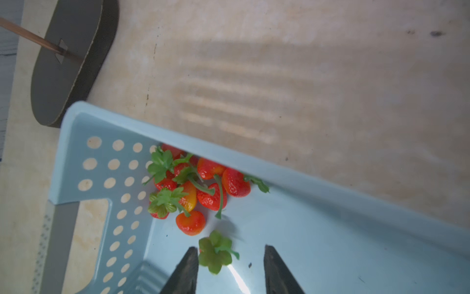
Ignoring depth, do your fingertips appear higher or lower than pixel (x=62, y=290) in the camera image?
higher
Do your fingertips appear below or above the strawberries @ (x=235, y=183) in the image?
below
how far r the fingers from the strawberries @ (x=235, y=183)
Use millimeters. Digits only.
43
